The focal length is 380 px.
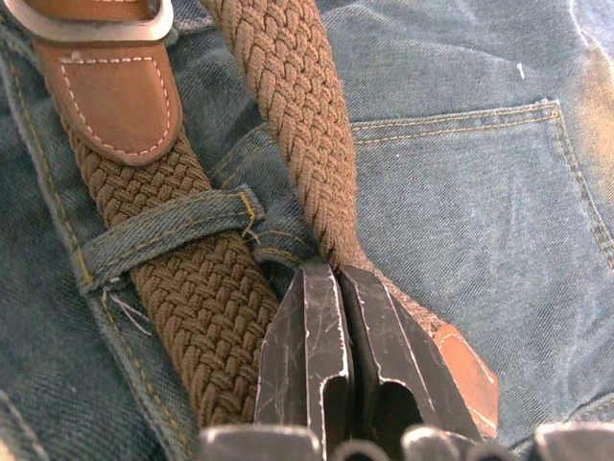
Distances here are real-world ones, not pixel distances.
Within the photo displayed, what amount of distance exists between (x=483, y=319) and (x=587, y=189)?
0.10m

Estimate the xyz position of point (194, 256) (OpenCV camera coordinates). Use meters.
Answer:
(-0.031, 0.008, 0.103)

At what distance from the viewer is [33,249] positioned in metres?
0.10

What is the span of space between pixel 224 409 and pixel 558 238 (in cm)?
17.9

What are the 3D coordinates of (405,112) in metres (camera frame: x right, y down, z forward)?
(0.043, -0.050, 0.165)

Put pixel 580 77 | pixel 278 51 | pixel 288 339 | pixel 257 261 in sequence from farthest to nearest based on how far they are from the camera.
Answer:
pixel 580 77 → pixel 257 261 → pixel 278 51 → pixel 288 339

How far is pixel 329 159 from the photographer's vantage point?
0.09m

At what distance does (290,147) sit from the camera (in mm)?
87

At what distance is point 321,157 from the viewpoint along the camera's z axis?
3.62 inches

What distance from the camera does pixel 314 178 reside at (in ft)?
0.29

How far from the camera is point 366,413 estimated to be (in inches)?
2.42

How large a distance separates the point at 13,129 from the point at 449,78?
17.2 cm

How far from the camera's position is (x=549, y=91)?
202 millimetres

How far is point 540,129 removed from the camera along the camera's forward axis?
0.20 m

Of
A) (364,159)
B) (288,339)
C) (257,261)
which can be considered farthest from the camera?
(364,159)

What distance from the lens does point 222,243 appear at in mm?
107

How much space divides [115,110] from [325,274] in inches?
2.99

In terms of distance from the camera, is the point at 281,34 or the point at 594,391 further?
the point at 594,391

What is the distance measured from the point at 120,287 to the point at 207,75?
7.5 centimetres

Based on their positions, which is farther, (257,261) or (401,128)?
(401,128)

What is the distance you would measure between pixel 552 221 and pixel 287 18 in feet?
0.55

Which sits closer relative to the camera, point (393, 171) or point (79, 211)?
point (79, 211)

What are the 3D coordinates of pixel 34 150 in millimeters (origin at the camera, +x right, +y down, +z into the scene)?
(-75, -21, 103)
